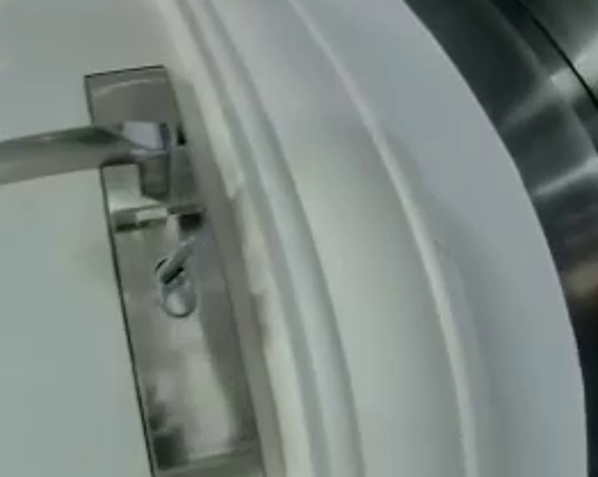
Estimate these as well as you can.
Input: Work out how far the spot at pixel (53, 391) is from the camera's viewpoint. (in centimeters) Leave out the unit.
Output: 15.0
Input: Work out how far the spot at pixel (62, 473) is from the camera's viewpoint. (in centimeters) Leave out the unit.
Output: 13.2
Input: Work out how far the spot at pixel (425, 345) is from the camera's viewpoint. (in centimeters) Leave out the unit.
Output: 20.6
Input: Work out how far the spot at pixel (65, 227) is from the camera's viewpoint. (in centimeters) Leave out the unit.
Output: 19.7
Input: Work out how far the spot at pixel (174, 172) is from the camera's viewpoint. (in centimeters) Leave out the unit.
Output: 23.0
